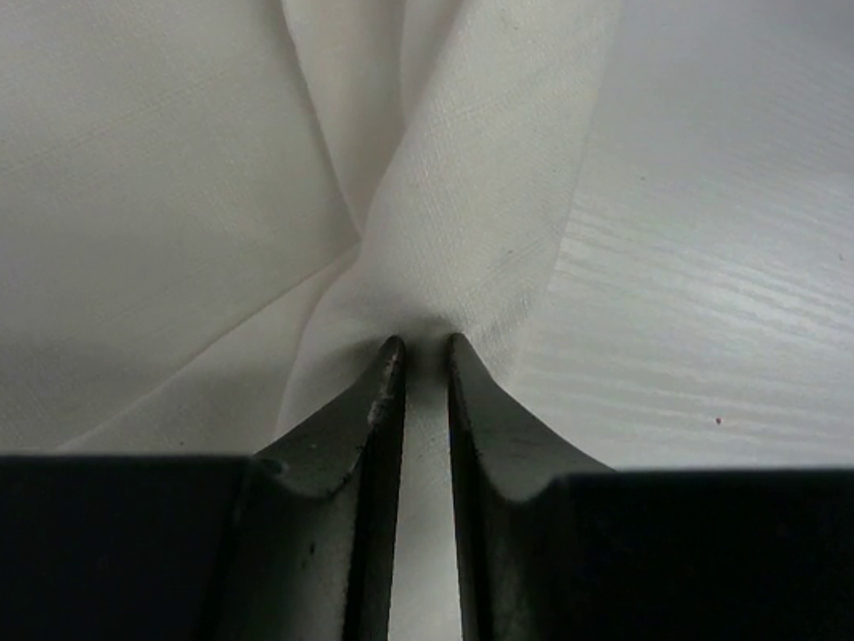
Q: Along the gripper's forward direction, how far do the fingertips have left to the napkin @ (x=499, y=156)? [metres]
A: I'd say 0.038 m.
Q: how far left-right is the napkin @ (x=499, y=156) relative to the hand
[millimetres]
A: I'd say 19 mm to the right.
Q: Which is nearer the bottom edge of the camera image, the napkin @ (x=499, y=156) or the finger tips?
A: The finger tips are nearer the bottom of the camera image than the napkin @ (x=499, y=156).
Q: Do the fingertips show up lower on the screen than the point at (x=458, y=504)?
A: No.
